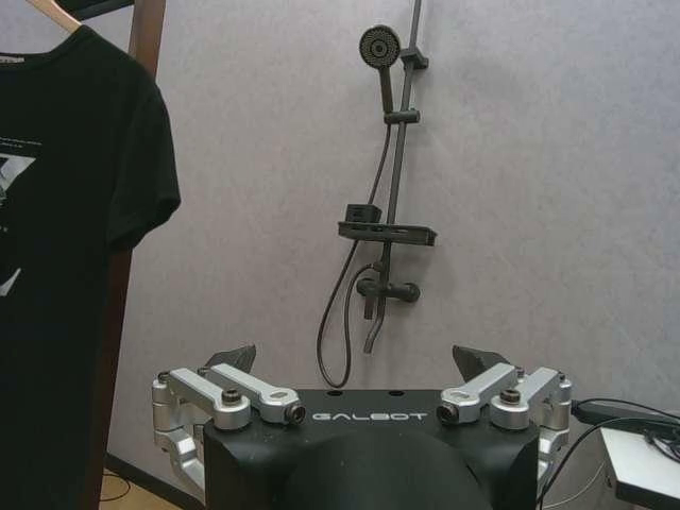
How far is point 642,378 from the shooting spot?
38.79 inches

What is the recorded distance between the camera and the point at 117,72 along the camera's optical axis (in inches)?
23.92

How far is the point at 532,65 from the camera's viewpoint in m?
1.172

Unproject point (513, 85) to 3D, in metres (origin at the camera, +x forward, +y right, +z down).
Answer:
(1.190, 0.517, -0.496)

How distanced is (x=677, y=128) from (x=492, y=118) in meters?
0.436

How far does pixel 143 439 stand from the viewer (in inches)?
68.64

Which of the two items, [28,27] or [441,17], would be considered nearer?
[441,17]

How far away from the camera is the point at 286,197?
5.009 ft

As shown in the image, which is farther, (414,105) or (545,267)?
(414,105)

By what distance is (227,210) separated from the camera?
1.652 meters

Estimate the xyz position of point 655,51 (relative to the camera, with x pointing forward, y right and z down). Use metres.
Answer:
(1.038, 0.806, -0.518)

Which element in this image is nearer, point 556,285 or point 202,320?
point 556,285

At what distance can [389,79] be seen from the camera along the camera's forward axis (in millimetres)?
1251

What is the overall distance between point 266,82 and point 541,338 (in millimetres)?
1334

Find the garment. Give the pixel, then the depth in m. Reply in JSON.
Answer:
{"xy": [64, 211], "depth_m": 0.561}

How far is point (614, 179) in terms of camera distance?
1.052 meters

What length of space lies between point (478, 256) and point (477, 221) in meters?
0.102

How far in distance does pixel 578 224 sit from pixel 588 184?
0.109 metres
